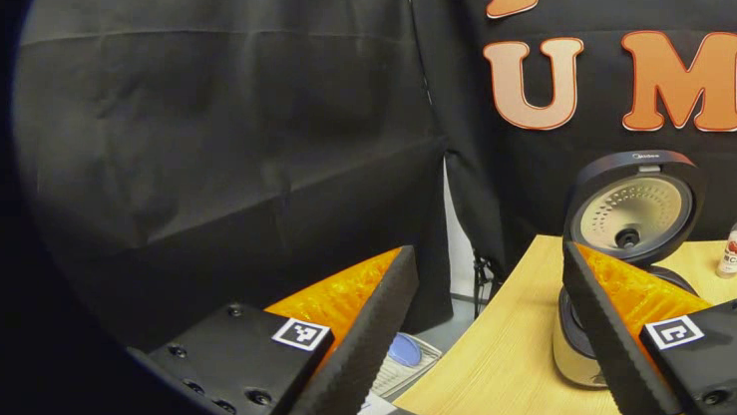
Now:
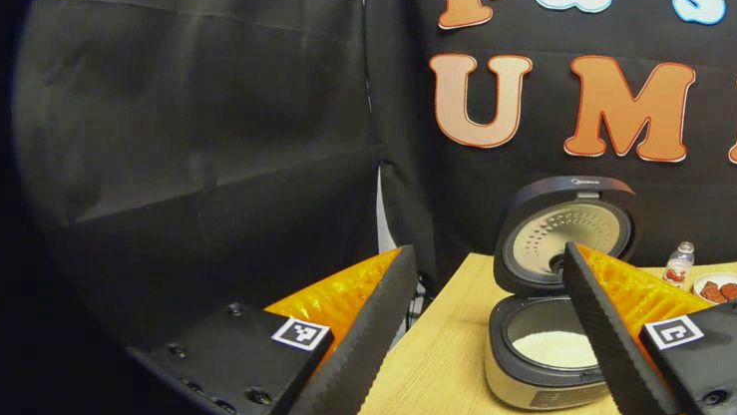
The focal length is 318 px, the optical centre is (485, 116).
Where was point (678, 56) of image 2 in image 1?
[725, 25]
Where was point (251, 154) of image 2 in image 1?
[321, 155]
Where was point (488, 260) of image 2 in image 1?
[555, 241]
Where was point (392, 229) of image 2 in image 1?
[460, 218]
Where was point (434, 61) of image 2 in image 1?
[487, 50]
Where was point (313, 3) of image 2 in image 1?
[361, 7]
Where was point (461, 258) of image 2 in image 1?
[528, 241]
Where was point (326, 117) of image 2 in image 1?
[390, 114]
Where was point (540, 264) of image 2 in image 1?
[607, 240]
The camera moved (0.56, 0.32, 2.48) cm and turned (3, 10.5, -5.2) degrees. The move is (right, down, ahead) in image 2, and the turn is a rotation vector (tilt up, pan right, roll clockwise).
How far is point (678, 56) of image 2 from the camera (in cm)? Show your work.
In image 1: (725, 25)
Lens distortion: too large to triangulate
Depth by eye ≈ 77.4 cm
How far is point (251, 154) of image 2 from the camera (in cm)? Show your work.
In image 1: (321, 155)
Lens distortion: too large to triangulate
Depth by eye ≈ 54.6 cm
